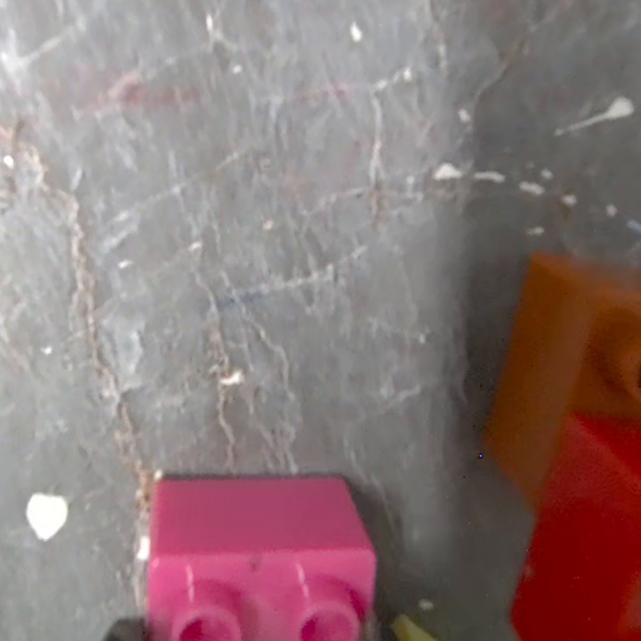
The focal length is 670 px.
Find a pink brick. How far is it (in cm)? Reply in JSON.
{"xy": [257, 547], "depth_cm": 9.2}
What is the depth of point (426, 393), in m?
0.109
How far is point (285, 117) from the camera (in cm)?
9.6
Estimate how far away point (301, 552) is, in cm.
9.2
